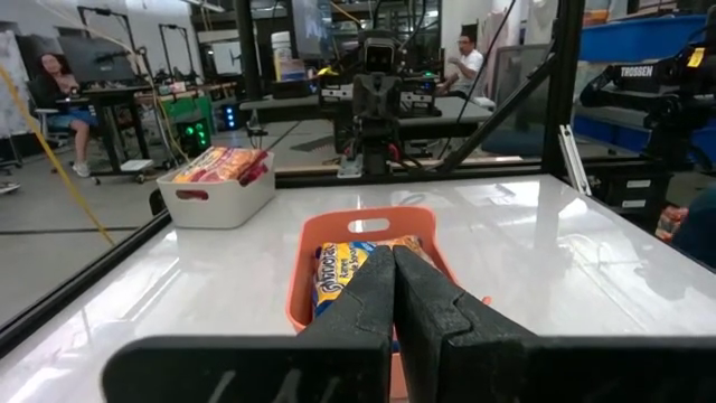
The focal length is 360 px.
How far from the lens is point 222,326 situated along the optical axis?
1.185 ft

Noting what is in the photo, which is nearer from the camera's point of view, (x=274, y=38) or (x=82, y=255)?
(x=274, y=38)

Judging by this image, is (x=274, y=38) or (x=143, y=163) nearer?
(x=274, y=38)

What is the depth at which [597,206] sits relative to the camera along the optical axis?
1.865ft

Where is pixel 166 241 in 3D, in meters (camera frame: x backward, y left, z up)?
(-0.554, 0.300, -0.056)

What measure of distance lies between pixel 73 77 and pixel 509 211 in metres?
4.075

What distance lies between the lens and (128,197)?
124.36 inches

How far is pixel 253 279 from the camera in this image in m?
0.439

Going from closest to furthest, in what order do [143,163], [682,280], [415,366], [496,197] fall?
[415,366] < [682,280] < [496,197] < [143,163]

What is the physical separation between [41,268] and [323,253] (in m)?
2.536

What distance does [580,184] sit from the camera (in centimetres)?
63.2

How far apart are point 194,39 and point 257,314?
4831 millimetres

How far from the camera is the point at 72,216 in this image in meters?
2.863

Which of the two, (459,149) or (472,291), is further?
(459,149)

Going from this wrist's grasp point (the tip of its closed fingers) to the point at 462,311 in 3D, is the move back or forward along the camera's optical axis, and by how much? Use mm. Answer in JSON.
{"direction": "back", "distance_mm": 43}

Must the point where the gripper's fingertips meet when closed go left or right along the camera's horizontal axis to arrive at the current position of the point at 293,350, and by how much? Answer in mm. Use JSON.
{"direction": "left", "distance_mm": 17}

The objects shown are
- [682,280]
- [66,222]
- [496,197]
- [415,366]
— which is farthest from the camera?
[66,222]

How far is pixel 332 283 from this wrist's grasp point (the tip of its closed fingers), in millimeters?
199

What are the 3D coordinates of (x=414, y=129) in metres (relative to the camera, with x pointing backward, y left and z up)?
(-1.051, -0.155, 0.219)

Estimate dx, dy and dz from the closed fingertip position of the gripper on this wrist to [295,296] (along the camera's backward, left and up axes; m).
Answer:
(-0.168, 0.060, -0.051)

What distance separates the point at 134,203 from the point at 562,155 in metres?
3.266

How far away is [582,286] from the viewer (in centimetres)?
38.3

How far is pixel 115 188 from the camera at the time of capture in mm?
3422

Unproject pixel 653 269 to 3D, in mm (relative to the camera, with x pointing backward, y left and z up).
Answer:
(-399, -326, -72)

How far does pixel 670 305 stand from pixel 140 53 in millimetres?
4231

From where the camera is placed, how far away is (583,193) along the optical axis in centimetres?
62.5

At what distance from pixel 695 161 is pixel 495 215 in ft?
1.675
